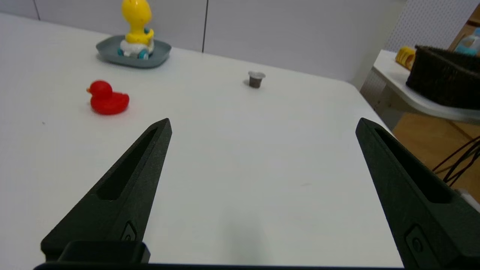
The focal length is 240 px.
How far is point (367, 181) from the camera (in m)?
0.329
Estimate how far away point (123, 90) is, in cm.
40.2
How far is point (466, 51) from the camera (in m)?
0.917
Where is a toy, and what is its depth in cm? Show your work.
Pixel: (109, 101)
Endpoints: (97, 112), (112, 89)
Size in the image = √((112 - 97)² + (112 - 89)²) = 27 px
Physical size ≈ 3.8 cm
Depth = focal length × physical size / size in the image = 240 × 3.8 / 27 = 33.8 cm
